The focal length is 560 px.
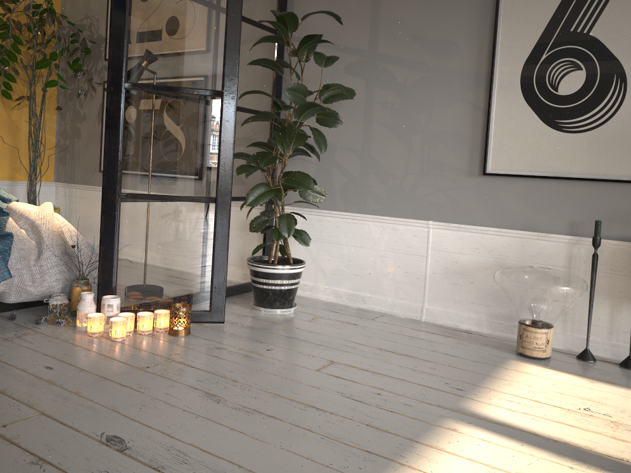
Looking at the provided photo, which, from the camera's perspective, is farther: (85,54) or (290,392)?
(85,54)

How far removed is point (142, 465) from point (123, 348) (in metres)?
1.03

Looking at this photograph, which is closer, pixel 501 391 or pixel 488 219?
pixel 501 391

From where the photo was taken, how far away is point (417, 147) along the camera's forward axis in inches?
132

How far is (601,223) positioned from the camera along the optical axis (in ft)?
8.94

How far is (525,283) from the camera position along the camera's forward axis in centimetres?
261

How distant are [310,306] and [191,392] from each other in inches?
60.3

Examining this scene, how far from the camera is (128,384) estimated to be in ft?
7.02

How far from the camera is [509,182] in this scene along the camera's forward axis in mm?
3077

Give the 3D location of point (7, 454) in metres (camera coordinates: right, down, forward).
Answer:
(-0.85, 0.60, 1.60)

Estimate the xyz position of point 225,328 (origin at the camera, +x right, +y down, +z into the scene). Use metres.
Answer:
(-0.47, 0.48, 2.95)

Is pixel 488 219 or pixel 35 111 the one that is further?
pixel 35 111

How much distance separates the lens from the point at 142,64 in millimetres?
2773

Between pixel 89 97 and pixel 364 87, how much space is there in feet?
9.35

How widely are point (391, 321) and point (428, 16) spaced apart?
1.83 metres

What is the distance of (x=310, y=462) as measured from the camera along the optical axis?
1659 mm

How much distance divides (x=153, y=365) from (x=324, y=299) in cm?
158

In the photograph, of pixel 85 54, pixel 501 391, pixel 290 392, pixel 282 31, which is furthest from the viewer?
pixel 85 54

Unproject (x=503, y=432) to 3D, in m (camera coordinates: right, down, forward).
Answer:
(0.64, 0.66, 1.94)

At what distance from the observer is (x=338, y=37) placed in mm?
3610

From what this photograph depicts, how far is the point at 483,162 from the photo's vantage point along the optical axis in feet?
10.3

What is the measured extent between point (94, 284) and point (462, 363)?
6.88 feet

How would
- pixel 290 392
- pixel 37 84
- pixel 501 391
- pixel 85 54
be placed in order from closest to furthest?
pixel 290 392
pixel 501 391
pixel 85 54
pixel 37 84
